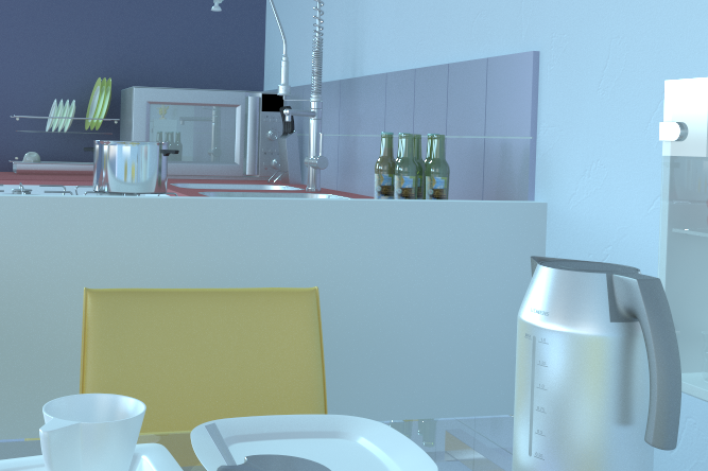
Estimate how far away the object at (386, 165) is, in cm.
216.7
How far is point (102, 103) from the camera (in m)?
3.771
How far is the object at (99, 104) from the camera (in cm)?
379.0
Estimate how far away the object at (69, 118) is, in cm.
375.7
